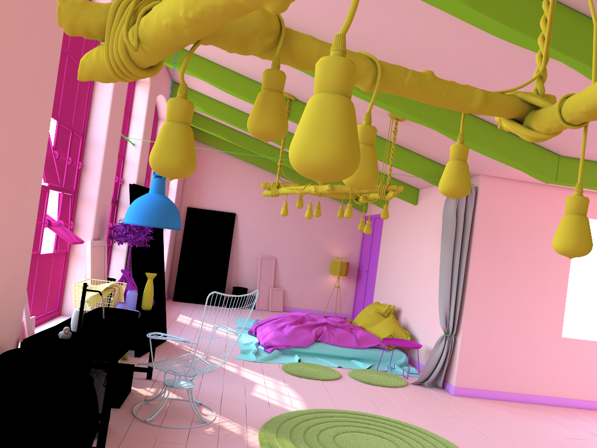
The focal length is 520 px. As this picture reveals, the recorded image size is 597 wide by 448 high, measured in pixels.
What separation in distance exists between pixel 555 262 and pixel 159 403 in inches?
211

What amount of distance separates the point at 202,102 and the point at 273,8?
8.23 m

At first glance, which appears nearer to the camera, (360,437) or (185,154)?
(185,154)

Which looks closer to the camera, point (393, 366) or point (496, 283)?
point (496, 283)

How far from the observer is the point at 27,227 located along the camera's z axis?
3496 millimetres

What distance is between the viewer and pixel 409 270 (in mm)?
9101

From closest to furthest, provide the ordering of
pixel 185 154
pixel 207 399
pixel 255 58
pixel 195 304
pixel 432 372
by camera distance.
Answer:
pixel 185 154, pixel 207 399, pixel 255 58, pixel 432 372, pixel 195 304

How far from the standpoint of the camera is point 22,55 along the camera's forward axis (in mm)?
3075

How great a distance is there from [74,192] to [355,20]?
3.07 metres

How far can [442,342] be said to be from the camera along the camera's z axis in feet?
22.8

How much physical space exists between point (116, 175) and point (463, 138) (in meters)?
5.73

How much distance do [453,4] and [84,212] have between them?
12.7 ft

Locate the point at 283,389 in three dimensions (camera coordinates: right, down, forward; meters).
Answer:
(-0.18, 1.86, 6.02)

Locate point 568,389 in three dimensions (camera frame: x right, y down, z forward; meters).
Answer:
(3.64, 2.16, 6.98)

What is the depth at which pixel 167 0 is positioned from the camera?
3.42ft

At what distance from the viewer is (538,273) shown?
694 cm

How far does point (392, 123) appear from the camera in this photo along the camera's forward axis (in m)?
6.08

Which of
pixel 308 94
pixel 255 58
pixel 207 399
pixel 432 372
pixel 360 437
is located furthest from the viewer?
pixel 432 372

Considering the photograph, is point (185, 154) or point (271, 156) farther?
point (271, 156)

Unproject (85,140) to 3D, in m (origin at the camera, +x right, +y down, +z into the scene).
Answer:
(-2.11, -0.88, 5.13)

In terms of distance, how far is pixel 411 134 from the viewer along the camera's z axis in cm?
640

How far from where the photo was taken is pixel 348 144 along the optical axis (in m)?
0.69

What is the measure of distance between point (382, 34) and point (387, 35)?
41 mm
